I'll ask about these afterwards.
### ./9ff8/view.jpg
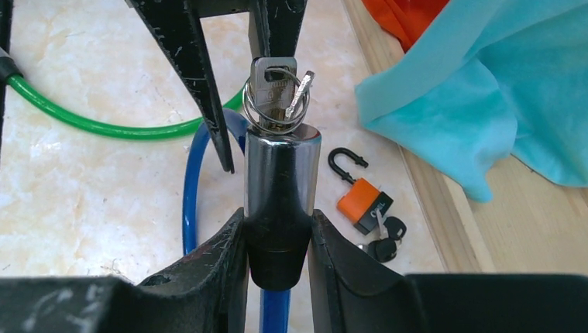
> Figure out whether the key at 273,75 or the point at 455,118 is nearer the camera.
the key at 273,75
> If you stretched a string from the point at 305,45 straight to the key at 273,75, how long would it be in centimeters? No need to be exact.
~34 cm
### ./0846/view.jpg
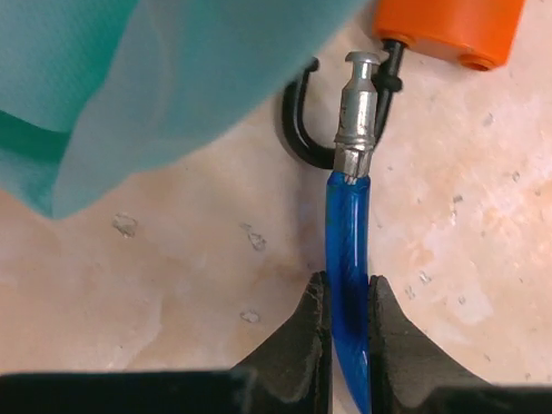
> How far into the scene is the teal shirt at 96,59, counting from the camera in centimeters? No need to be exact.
~14 cm
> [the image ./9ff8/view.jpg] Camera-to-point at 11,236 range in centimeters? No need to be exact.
~28 cm
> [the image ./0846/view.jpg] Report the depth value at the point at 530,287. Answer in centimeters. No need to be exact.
~16 cm
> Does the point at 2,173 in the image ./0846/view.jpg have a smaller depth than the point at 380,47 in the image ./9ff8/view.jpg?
yes
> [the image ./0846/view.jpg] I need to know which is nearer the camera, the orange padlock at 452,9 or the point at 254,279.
the orange padlock at 452,9
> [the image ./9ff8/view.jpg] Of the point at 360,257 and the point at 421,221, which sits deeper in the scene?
the point at 421,221
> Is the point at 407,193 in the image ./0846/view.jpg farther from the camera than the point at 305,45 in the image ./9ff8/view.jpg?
no
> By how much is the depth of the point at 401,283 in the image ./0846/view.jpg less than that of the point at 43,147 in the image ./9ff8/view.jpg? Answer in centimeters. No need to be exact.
16 cm
